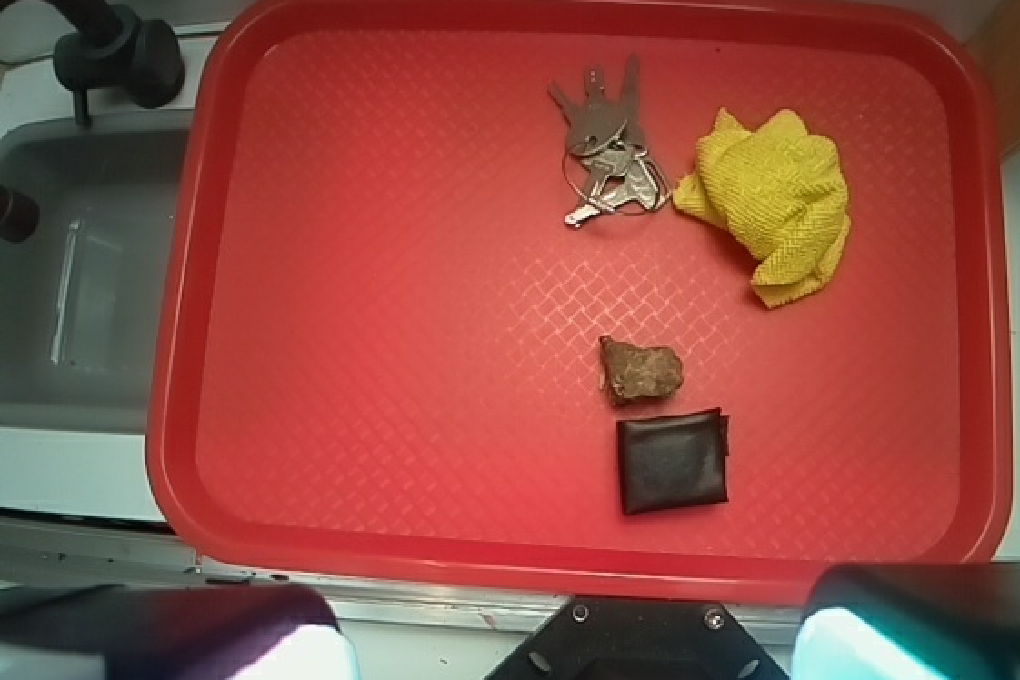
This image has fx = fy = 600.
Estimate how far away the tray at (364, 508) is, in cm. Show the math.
Actual size ≈ 41.4 cm
Edges: (169, 268), (1006, 311)
Size in the image = sqrt((1006 - 169)^2 + (311 - 268)^2) = 838 px
Depth = focal length * actual size / size in the image = 600 * 41.4 / 838 = 29.6 cm
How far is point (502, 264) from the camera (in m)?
0.303
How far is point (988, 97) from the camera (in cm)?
28.7
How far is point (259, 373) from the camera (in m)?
0.301
